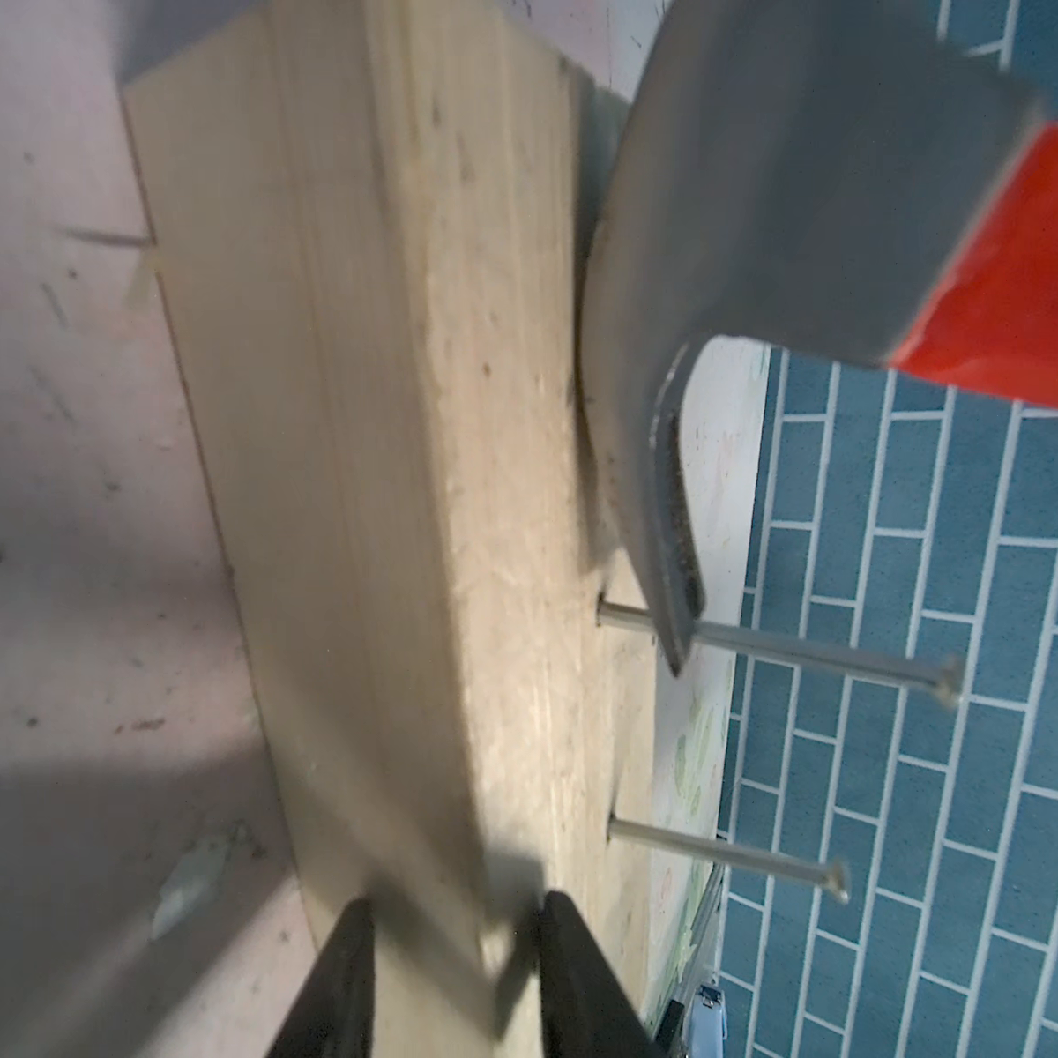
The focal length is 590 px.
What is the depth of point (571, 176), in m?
0.073
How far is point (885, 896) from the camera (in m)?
0.556
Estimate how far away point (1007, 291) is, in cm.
6.5
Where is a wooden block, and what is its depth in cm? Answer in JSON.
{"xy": [383, 582], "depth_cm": 6.7}
